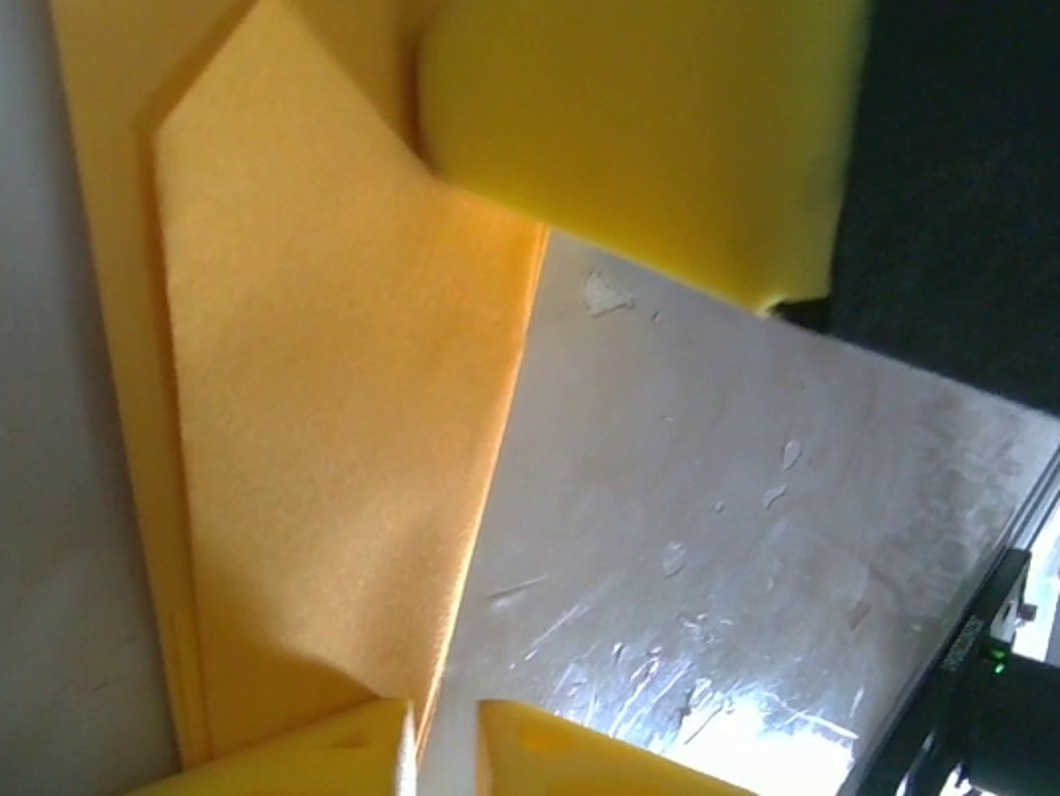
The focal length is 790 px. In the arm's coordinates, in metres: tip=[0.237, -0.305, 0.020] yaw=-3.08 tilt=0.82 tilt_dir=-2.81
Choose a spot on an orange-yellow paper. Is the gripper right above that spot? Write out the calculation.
Orange-yellow paper: at (317, 307)
Spot straight below the gripper: (415, 720)
Offset right in the picture ~ -0.015 m
Offset up in the picture ~ 0.051 m
Picture right, in the arm's axes = (cos(yaw), sin(yaw)) = (cos(-3.08), sin(-3.08)) = (-0.998, -0.062)
Picture up, in the arm's axes = (-sin(yaw), cos(yaw)) = (0.062, -0.998)
Move = offset right * picture right + offset up * picture up = -0.015 * (-0.998, -0.062) + 0.051 * (0.062, -0.998) = (0.018, -0.050) m
Target = tip + move = (0.237, -0.305) + (0.018, -0.050) = (0.255, -0.355) m
Distance to move = sqrt(0.018**2 + (-0.050)**2) = 0.053 m
Lined up (within 0.02 m)? 0.053 >= 0.02, so no
